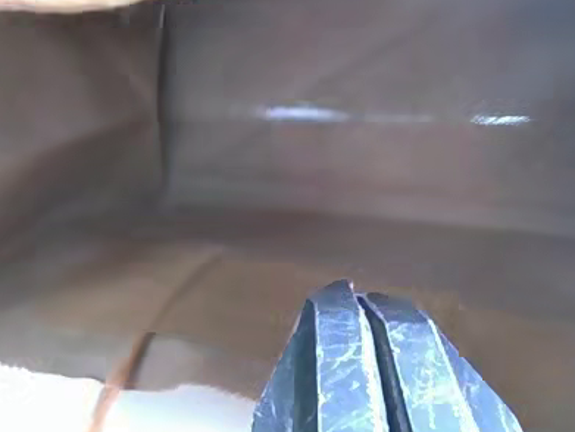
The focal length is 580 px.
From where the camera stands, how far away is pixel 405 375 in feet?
0.219

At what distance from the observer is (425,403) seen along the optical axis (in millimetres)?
63

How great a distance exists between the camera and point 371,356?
0.070 meters

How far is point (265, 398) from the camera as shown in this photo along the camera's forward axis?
0.066 meters

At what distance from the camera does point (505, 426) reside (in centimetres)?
6.4

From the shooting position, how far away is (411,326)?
2.95 inches

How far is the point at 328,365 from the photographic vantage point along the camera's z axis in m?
0.067

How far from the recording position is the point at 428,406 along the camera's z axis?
0.063 m
